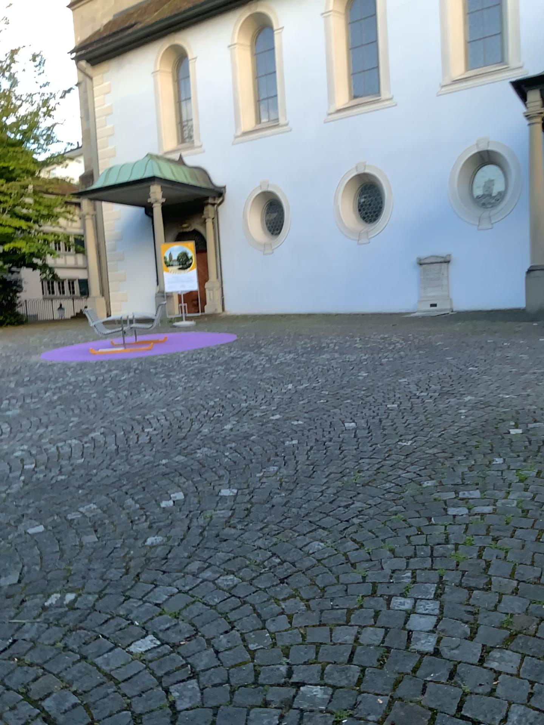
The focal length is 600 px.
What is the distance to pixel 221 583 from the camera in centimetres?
244

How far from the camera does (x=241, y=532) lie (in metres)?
2.93

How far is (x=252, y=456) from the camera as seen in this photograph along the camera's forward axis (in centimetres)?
417

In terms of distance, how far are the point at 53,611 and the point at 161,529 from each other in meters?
0.77

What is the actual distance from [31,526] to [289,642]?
1830 millimetres

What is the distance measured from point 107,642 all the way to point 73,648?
117 millimetres

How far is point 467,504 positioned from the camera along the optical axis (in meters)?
2.92

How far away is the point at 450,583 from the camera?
7.32ft

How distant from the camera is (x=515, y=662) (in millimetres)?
1779

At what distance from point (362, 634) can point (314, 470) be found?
176 cm

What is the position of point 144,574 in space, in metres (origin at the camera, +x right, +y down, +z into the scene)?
(-0.54, 0.95, 2.59)

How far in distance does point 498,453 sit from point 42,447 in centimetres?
341

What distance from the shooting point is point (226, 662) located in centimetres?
194

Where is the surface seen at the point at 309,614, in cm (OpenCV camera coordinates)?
(14, 93, 214)

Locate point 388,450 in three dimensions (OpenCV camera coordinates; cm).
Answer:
(77, 63, 395)

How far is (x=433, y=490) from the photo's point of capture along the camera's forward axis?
3168mm

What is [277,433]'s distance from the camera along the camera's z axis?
15.4 ft
